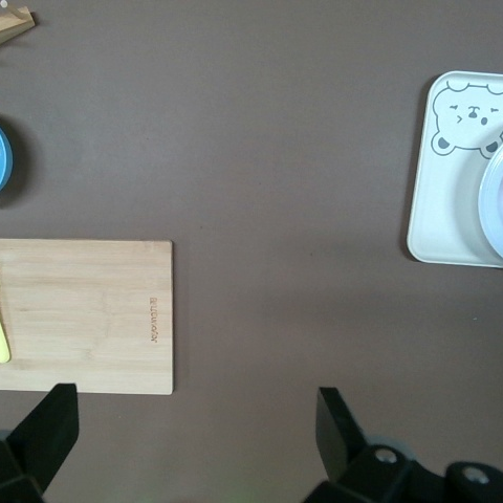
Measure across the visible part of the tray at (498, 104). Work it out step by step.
Actual span ≈ 26.8 cm
Edge pixels: (467, 265), (495, 75)
Apparent span = √((495 − 467)² + (265 − 75)²) = 192 px
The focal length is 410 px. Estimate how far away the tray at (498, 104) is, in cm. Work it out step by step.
Distance = focal length × actual span / apparent span = 410 × 26.8 / 192 = 57.2 cm
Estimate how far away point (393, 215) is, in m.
0.594
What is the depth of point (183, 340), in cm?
62.6
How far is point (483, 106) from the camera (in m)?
0.566
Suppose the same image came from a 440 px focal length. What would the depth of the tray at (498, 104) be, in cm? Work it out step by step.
Distance = focal length × actual span / apparent span = 440 × 26.8 / 192 = 61.4 cm
